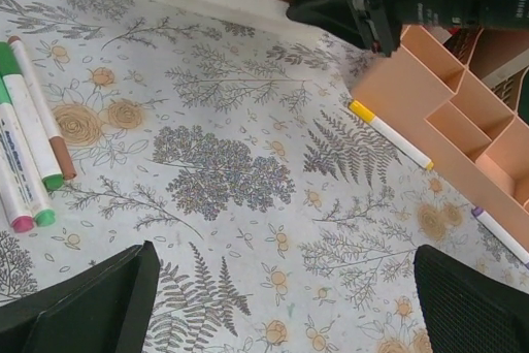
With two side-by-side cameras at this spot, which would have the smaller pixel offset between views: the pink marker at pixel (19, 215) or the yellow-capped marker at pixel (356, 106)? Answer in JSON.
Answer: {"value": "the yellow-capped marker"}
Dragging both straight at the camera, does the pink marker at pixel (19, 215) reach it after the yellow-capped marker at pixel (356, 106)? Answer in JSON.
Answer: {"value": "no"}
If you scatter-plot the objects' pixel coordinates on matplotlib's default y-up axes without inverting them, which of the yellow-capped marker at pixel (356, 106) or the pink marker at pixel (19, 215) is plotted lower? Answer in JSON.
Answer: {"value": "the yellow-capped marker"}
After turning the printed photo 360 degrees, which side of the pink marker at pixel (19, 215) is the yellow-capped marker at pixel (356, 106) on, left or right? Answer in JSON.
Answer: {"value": "right"}
